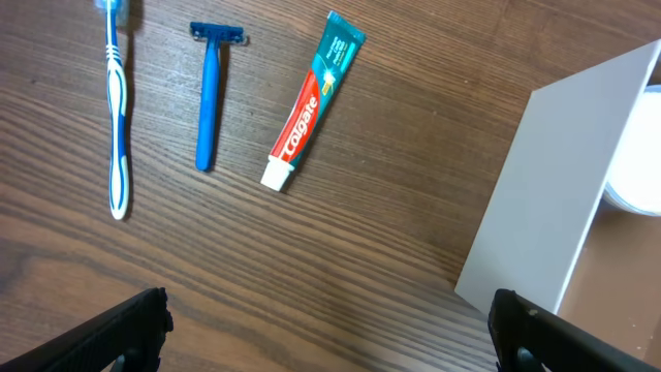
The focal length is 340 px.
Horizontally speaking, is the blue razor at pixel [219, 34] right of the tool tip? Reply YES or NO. NO
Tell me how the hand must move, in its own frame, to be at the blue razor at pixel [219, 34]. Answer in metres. 0.085 metres left, 0.065 metres up, 0.208 metres forward
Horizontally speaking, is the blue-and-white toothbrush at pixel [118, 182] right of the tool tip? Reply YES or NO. NO
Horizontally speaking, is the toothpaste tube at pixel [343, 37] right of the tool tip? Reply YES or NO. YES
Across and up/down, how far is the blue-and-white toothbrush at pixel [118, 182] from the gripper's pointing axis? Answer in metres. 0.162 metres left, 0.037 metres down
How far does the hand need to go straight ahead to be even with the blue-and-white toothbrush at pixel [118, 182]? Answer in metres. 0.159 metres
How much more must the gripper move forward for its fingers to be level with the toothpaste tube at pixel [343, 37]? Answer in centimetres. 21.5 centimetres
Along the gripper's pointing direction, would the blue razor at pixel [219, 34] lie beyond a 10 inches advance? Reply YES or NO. NO
